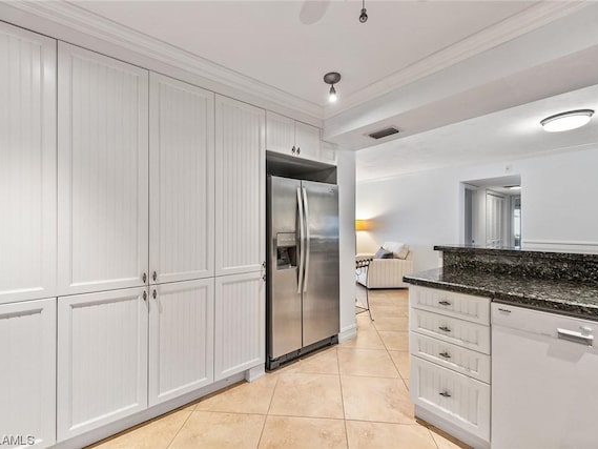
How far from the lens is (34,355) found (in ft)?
4.83

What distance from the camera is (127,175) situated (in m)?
1.75

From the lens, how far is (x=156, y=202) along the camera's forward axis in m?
1.85

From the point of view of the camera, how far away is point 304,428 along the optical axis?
1.82m

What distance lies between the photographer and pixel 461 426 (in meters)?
1.66

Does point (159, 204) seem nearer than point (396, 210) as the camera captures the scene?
Yes

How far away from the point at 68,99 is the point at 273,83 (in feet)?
4.48

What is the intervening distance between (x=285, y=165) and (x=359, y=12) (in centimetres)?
171

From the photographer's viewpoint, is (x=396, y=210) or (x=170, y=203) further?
(x=396, y=210)

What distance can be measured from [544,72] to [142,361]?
295 cm

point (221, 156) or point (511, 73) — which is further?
point (221, 156)

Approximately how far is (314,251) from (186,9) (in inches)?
79.7

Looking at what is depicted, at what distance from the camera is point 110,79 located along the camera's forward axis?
170cm

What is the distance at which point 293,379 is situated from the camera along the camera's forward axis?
7.88ft

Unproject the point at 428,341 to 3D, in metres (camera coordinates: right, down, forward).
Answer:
(0.82, 0.74, 1.80)

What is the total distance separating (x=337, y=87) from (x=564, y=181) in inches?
178

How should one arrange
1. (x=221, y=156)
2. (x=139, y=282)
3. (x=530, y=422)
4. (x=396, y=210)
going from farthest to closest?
1. (x=396, y=210)
2. (x=221, y=156)
3. (x=139, y=282)
4. (x=530, y=422)

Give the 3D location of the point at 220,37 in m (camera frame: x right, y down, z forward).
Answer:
(-0.49, -1.16, 1.77)

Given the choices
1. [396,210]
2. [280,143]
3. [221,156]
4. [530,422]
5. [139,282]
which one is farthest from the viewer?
[396,210]

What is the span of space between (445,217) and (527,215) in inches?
55.0

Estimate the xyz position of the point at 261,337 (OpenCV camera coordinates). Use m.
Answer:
(-0.32, 0.96, 2.42)

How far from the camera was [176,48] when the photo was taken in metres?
1.87

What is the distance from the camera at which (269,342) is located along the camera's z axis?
2504mm
